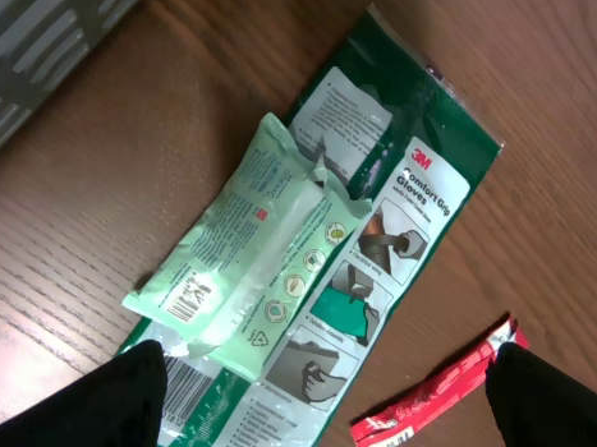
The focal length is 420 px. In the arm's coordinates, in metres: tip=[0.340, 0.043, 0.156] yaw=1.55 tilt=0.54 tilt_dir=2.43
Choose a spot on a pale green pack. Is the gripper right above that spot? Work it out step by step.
Pale green pack: at (224, 293)
Spot straight below the gripper: (233, 271)
Gap right in the image ≈ -0.005 m
Gap up in the image ≈ -0.012 m
Image right, in the arm's axes = (cos(yaw), sin(yaw)) = (cos(1.55), sin(1.55)) = (0.021, 1.000)
Image up, in the arm's axes = (-sin(yaw), cos(yaw)) = (-1.000, 0.021)
Move = gap right · image right + gap up · image up = -0.005 · (0.021, 1.000) + (-0.012) · (-1.000, 0.021) = (0.012, -0.005) m
Target = tip + move = (0.340, 0.043) + (0.012, -0.005) = (0.352, 0.038) m
Distance to move = √(0.012² + (-0.005)²) = 0.013 m
Lined up (within 0.02 m)? 0.013 < 0.02, so yes
